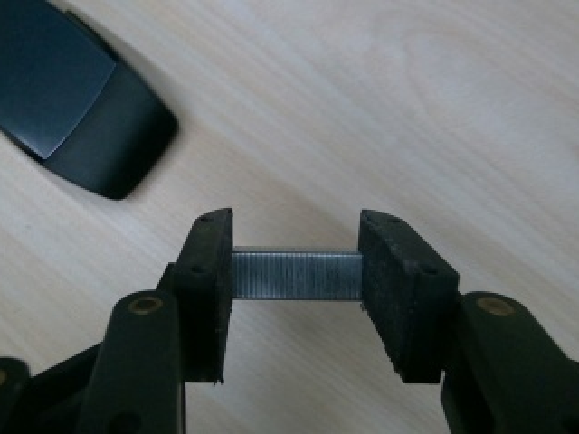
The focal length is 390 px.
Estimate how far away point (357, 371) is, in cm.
14.1
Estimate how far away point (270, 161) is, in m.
0.144
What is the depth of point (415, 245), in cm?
8.1
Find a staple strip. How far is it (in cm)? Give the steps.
Location: (295, 275)
Endpoints: (296, 298), (297, 251)
Apparent span = sqrt((297 - 296)^2 + (298 - 251)^2) = 47 px
Real span ≈ 1.2 cm
Depth = focal length * real span / apparent span = 390 * 1.2 / 47 = 10.0 cm
